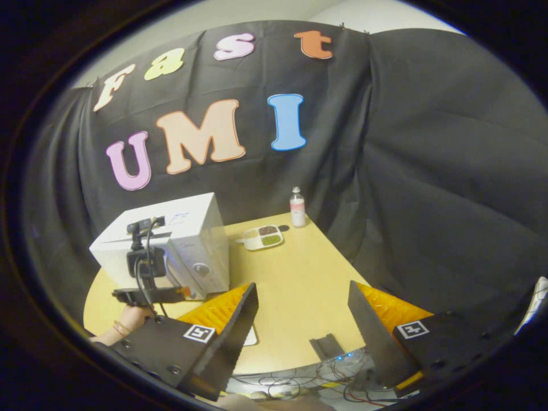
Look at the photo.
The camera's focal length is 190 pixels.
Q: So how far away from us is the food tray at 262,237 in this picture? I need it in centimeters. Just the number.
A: 73.3
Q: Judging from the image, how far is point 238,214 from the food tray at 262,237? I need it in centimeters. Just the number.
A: 20.7
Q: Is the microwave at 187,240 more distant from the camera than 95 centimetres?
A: No.
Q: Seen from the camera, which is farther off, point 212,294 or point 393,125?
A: point 393,125
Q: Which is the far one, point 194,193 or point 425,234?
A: point 194,193
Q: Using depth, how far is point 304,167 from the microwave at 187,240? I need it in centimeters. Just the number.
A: 61.7
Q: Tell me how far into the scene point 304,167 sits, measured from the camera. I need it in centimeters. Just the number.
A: 81.0
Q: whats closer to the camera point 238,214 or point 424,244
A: point 424,244
